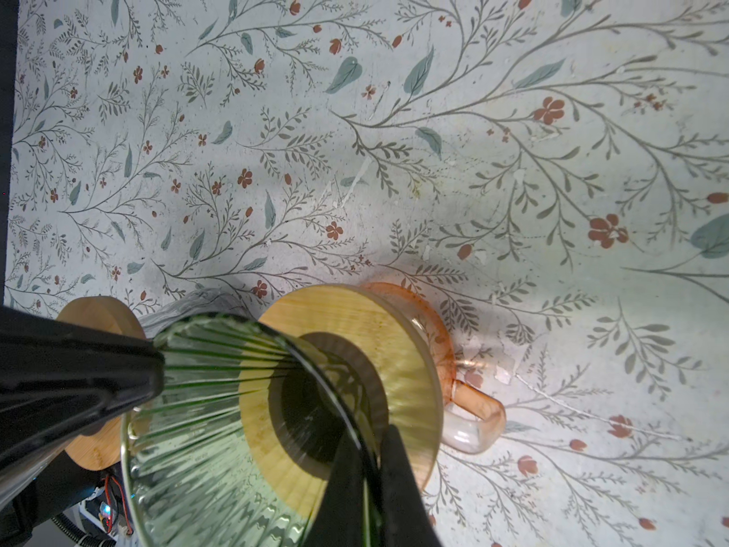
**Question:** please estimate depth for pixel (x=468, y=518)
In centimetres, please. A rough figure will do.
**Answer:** 21 centimetres

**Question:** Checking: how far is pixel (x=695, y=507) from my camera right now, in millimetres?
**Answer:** 159 millimetres

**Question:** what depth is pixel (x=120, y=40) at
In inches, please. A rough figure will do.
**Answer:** 14 inches

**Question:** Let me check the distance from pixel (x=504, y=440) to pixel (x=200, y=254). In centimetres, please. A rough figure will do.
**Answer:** 30 centimetres

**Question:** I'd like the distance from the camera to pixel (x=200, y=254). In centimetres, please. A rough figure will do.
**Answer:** 31 centimetres

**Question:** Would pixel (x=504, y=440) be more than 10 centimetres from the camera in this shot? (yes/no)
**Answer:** Yes

